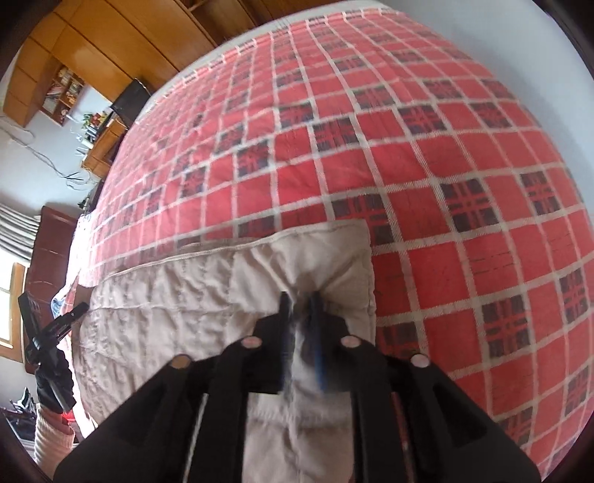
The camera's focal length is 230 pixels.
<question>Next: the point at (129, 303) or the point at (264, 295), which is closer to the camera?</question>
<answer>The point at (264, 295).</answer>
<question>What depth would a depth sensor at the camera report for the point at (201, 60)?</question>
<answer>54 centimeters.</answer>
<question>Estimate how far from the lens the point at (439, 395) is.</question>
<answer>5 centimeters.</answer>
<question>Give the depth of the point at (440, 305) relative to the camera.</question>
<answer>13 centimeters.</answer>
